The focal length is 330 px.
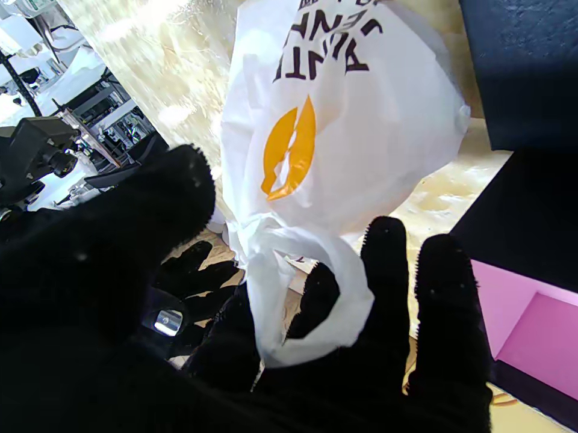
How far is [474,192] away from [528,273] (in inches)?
4.41

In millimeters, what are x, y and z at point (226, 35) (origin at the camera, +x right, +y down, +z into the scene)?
(-55, -157, 284)

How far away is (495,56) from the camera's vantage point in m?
0.13

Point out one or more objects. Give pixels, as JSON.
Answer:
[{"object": "bag", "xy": [307, 288]}]

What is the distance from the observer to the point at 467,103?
6.99 inches

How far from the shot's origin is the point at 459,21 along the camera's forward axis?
6.01 inches

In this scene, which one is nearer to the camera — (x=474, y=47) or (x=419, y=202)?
(x=474, y=47)

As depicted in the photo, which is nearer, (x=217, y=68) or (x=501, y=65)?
(x=501, y=65)

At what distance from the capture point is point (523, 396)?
0.633ft

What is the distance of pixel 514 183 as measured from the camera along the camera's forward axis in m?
0.15

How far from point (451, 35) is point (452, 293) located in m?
0.12

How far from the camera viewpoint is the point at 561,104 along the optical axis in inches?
4.92

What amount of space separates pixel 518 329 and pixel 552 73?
6.65 inches

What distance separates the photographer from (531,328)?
8.59 inches

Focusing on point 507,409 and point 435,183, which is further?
point 507,409

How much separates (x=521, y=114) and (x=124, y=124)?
3908 millimetres

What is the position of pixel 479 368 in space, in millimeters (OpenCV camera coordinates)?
(59, 47, 104)

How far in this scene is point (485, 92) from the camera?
0.464ft
